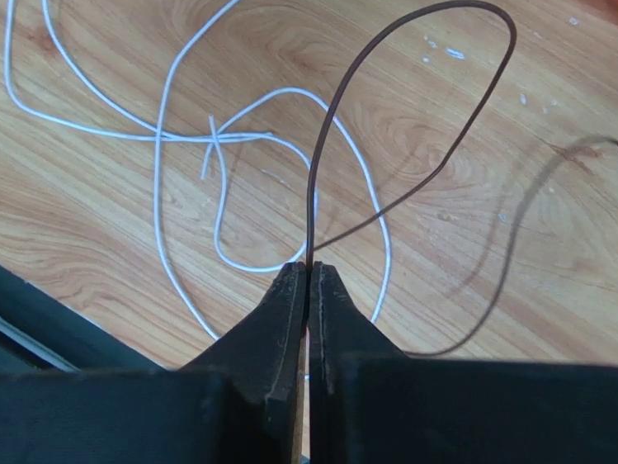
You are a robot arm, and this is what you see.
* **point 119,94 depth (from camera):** 10.2 inches
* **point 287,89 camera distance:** 9.6 inches
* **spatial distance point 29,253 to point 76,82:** 3.7 inches
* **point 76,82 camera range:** 10.3 inches
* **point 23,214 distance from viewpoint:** 10.8 inches
